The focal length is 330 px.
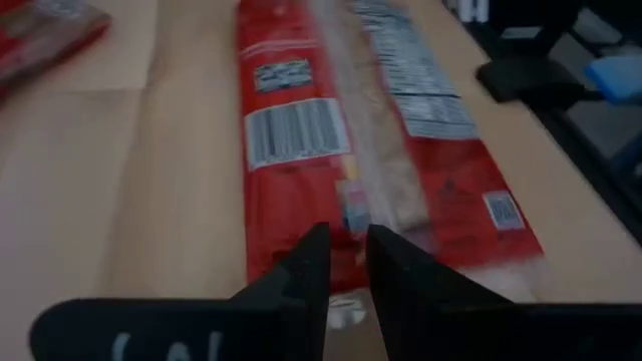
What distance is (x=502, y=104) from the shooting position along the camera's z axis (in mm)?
195

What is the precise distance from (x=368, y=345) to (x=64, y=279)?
0.330ft

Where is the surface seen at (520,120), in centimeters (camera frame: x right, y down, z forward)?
(11.4, -3.7, 18.7)

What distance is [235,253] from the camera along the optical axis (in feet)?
0.377

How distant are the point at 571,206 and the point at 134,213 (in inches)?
7.55

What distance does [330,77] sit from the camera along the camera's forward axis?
14.7cm

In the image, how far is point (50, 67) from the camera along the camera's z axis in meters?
0.162

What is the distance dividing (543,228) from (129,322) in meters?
0.162

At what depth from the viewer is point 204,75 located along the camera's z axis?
172mm

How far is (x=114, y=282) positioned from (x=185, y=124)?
7.4cm

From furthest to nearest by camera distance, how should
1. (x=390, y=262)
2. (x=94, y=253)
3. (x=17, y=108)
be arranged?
(x=17, y=108), (x=94, y=253), (x=390, y=262)

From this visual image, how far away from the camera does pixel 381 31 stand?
17.8 cm

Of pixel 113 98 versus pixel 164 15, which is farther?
pixel 164 15

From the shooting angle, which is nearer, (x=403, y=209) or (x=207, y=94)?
(x=403, y=209)

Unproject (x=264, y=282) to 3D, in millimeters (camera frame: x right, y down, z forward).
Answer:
(-12, 20, 66)

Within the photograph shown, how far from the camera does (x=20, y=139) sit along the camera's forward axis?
0.133 m

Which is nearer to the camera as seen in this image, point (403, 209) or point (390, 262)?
point (390, 262)

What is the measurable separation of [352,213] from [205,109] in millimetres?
94

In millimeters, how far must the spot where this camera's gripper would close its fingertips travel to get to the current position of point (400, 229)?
17

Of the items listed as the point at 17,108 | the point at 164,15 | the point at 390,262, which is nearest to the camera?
the point at 390,262

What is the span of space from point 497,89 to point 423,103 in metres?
0.081

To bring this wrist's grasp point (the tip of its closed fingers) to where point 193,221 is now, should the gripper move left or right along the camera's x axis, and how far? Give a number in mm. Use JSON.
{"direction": "left", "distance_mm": 59}

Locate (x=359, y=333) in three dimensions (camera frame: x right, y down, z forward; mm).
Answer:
(11, 48, 103)

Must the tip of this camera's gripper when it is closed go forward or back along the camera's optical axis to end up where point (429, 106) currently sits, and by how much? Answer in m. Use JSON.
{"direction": "forward", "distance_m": 0.036}

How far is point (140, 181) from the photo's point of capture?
0.427ft

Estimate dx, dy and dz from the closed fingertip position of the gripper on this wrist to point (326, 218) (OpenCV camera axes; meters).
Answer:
(-0.009, -0.007, 0.001)

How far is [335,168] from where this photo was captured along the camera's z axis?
0.393 feet
